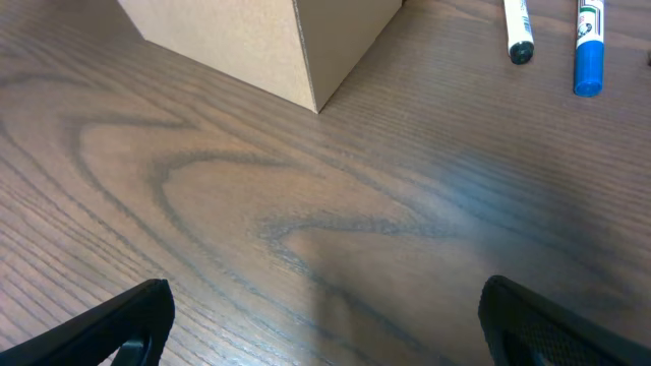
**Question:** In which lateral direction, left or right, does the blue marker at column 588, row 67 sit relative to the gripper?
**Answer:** Right

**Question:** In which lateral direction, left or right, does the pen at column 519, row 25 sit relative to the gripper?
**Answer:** Right

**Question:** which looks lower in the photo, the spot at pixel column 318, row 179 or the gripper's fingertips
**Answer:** The gripper's fingertips

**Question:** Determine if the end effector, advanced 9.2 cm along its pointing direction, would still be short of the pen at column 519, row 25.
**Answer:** Yes

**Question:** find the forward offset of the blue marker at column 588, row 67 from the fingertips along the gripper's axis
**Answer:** 15.6 cm

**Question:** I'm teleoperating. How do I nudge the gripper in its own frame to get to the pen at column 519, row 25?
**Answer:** Right by 14.1 cm, up by 7.5 cm, forward by 19.0 cm

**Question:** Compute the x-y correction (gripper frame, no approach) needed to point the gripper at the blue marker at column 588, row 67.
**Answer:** Right by 17.4 cm, up by 5.0 cm

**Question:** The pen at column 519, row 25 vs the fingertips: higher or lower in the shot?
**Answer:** Higher

